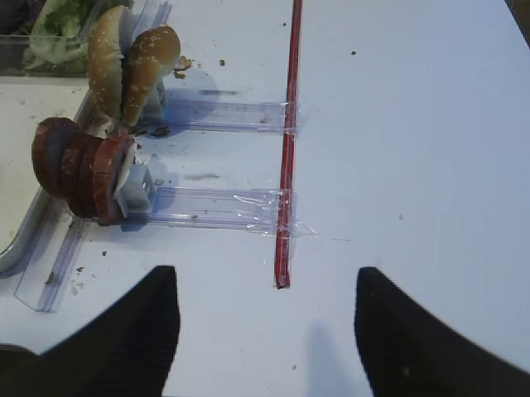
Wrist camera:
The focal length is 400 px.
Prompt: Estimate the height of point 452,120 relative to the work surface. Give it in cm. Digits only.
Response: 0.0

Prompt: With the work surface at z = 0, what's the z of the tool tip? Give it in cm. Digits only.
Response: 17.0

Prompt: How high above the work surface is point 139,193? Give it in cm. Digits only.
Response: 3.3

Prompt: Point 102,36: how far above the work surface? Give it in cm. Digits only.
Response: 10.2

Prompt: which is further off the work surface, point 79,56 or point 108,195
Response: point 108,195

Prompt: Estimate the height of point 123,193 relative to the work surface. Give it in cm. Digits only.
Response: 3.9

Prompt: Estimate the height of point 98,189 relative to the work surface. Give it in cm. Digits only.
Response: 5.4

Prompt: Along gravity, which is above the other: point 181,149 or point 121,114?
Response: point 121,114

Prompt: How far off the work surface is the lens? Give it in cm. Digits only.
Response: 28.6

